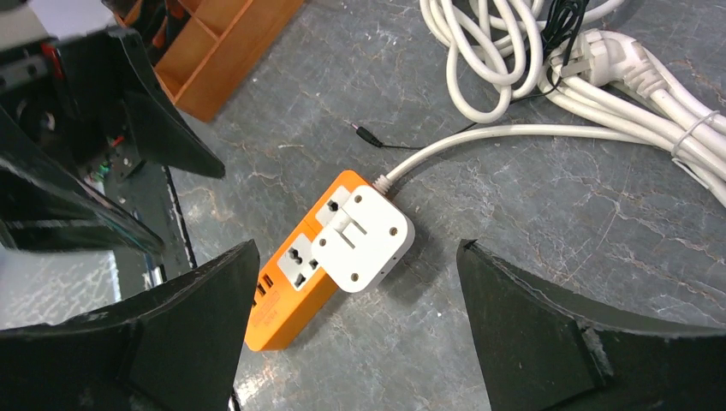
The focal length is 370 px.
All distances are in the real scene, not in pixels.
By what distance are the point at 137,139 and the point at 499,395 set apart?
309 millimetres

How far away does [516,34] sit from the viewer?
255 millimetres

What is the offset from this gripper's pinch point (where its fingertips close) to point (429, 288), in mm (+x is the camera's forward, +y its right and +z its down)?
(115, 50, 41)

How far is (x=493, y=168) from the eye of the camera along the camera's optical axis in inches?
10.47

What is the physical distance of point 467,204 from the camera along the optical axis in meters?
0.268

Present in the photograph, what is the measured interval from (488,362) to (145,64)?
296mm

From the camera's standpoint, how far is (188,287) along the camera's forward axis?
0.312 feet

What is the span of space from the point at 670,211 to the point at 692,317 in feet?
0.191

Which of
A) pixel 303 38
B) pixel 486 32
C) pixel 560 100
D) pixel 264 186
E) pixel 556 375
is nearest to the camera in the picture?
pixel 556 375

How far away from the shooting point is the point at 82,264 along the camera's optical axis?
1.640 feet

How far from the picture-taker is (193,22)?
454 mm

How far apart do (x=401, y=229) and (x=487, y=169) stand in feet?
0.273

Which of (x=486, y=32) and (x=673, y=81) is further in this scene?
(x=486, y=32)

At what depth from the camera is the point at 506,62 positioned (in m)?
0.284

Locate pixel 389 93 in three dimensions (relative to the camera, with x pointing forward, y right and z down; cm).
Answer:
(33.1, 2.6, -10.1)

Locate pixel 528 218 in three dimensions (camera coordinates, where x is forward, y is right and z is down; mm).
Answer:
(245, 111, 8)

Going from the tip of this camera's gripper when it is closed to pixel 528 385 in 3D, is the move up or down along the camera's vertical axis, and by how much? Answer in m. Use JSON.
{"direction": "down", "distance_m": 0.026}

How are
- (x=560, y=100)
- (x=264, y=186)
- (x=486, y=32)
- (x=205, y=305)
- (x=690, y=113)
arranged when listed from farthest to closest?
(x=264, y=186) → (x=486, y=32) → (x=560, y=100) → (x=690, y=113) → (x=205, y=305)

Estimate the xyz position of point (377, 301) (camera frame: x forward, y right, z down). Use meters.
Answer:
(0.281, 0.012, 0.072)

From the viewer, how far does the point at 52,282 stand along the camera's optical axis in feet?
1.724

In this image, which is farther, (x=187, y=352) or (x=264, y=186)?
(x=264, y=186)

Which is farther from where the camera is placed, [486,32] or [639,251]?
[486,32]

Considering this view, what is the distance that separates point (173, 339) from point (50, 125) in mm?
235

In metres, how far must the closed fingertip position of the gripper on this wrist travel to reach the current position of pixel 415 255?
0.135

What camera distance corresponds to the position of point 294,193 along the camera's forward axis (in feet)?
1.156

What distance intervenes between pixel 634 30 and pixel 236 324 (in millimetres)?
300

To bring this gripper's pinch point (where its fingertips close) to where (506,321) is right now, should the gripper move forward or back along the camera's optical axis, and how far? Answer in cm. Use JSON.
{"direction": "back", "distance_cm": 5.0}
